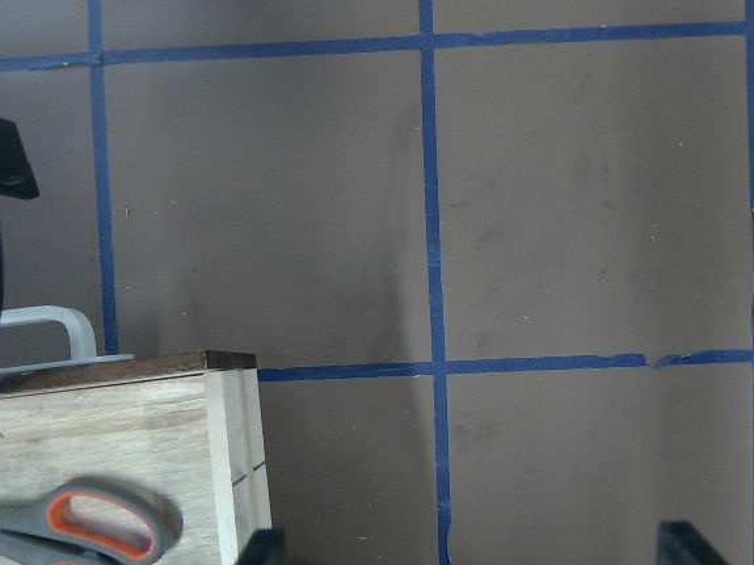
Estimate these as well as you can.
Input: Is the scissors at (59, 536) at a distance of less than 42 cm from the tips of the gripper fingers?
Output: Yes
